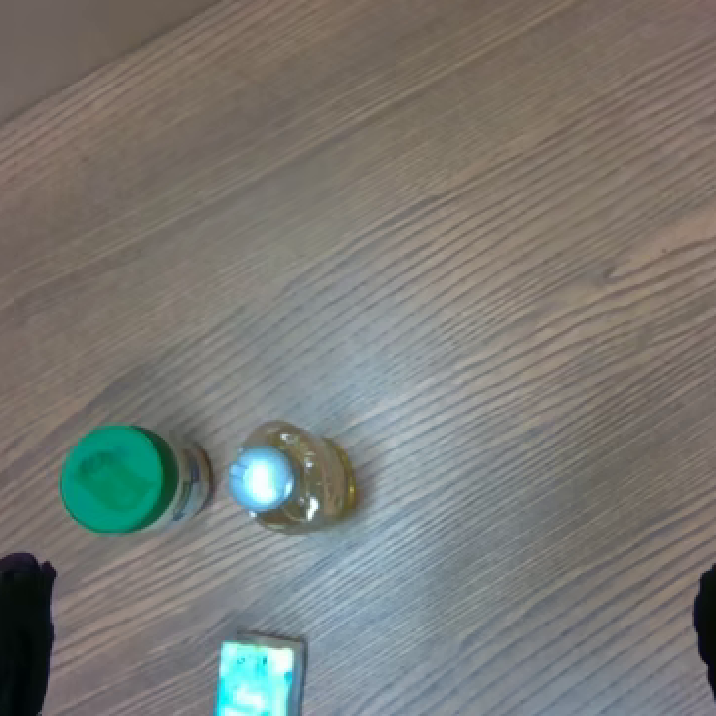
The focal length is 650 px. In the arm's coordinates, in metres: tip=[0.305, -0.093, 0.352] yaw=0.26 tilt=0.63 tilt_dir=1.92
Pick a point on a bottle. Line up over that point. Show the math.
Bottle: pixel (291, 484)
Going straight down, the gripper lands at: (425, 509)
Offset right in the picture: about -0.075 m
Offset up in the picture: about 0.016 m
Picture right, in the arm's axes = (cos(yaw), sin(yaw)) = (cos(0.26), sin(0.26)) = (0.966, 0.257)
Picture up, in the arm's axes = (-sin(yaw), cos(yaw)) = (-0.257, 0.966)
Move = offset right * picture right + offset up * picture up = -0.075 * (0.966, 0.257) + 0.016 * (-0.257, 0.966) = (-0.077, -0.004) m
Target = tip + move = (0.305, -0.093) + (-0.077, -0.004) = (0.228, -0.097) m
Length of the move = sqrt((-0.077)^2 + (-0.004)^2) = 0.077 m
Lined up to begin with (within 0.02 m)? 0.077 >= 0.02, so no
